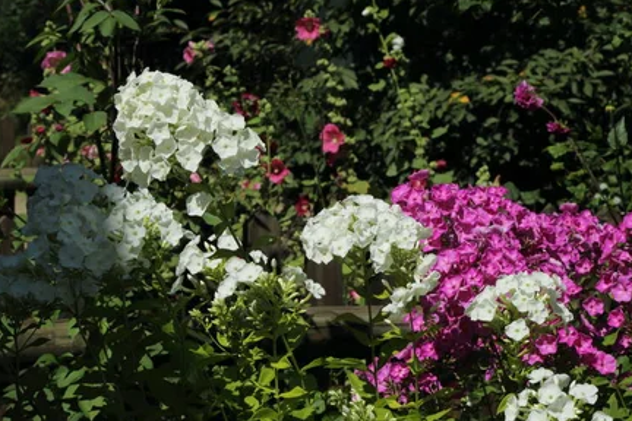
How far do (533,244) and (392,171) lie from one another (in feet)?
7.28

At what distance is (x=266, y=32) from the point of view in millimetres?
5863

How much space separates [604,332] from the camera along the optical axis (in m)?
2.79

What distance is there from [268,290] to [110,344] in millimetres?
288

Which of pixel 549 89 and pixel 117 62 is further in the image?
pixel 549 89

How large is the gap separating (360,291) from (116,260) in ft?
1.57

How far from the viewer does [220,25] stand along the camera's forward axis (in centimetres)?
645

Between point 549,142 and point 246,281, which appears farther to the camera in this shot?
point 549,142

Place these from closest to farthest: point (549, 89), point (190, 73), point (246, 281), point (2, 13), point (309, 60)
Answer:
1. point (246, 281)
2. point (190, 73)
3. point (549, 89)
4. point (309, 60)
5. point (2, 13)

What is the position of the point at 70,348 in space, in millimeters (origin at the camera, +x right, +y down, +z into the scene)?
(-535, 302, 2995)

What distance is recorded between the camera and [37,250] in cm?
218

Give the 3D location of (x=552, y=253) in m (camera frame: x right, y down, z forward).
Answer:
(0.48, 0.09, 2.75)

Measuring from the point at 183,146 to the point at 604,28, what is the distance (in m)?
3.08

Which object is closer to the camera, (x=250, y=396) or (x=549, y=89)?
(x=250, y=396)

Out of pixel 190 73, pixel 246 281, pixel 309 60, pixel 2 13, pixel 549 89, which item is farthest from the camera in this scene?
pixel 2 13

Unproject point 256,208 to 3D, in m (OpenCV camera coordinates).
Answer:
(-0.21, -0.01, 4.74)

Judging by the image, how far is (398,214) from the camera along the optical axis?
236cm

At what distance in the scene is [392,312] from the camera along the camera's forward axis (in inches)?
94.9

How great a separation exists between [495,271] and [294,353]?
749 millimetres

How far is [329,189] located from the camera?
203 inches

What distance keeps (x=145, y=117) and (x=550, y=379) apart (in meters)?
0.82

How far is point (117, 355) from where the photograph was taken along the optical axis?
2.30 metres

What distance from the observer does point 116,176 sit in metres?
3.52
